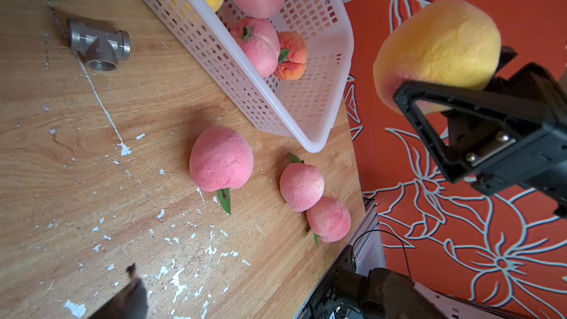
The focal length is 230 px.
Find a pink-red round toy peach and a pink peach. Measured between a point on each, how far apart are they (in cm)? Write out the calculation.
Pink-red round toy peach: at (221, 163), depth ≈ 24.5 cm
Pink peach: at (301, 180), depth ≈ 36.2 cm
Offset in the image plane ≈ 11.0 cm
Depth offset = 36.2 − 24.5 = 11.7 cm
Total distance = √(offset in the image plane² + depth offset²) = √(11.0² + 11.7²) = 16.1 cm
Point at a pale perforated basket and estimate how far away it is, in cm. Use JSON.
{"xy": [269, 103], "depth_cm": 24.7}
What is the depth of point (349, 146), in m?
0.616
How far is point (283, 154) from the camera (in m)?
0.420
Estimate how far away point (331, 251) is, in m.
0.519
